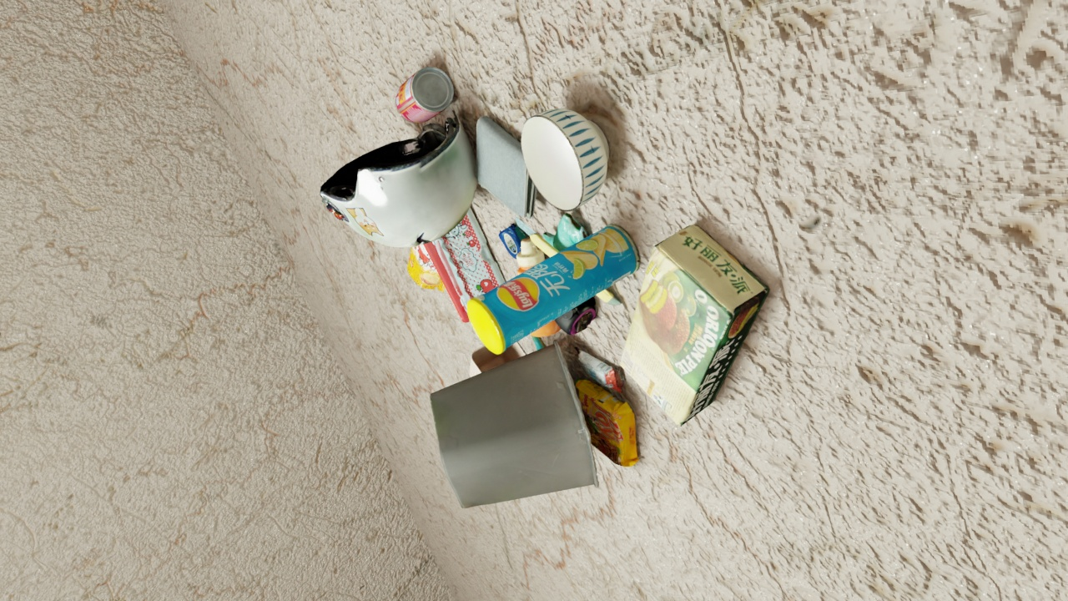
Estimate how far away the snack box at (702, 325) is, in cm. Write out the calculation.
Opposite edges: (725, 248), (649, 398)
Actual size across the view ≈ 19.1 cm
Apparent size = √((725 - 649)² + (398 - 248)²) = 168 px
Focal length ≈ 770 px
Distance from the camera = focal length · actual size / apparent size = 770 · 19.1 / 168 = 87.5 cm
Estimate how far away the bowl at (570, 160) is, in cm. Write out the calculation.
Opposite edges: (564, 109), (564, 211)
Actual size across the view ≈ 11.8 cm
Apparent size = 211 - 109 = 102 px
Distance from the camera = focal length · actual size / apparent size = 770 · 11.8 / 102 = 89.1 cm
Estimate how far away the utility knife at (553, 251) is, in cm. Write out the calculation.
Opposite edges: (519, 262), (619, 304)
Actual size across the view ≈ 14.6 cm
Apparent size = √((619 - 519)² + (304 - 262)²) = 108 px
Distance from the camera = focal length · actual size / apparent size = 770 · 14.6 / 108 = 104.1 cm
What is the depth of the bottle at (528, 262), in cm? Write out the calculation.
Opposite edges: (527, 237), (547, 337)
Actual size across the view ≈ 15.2 cm
Apparent size = √((547 - 527)² + (337 - 237)²) = 102 px
Distance from the camera = focal length · actual size / apparent size = 770 · 15.2 / 102 = 114.7 cm
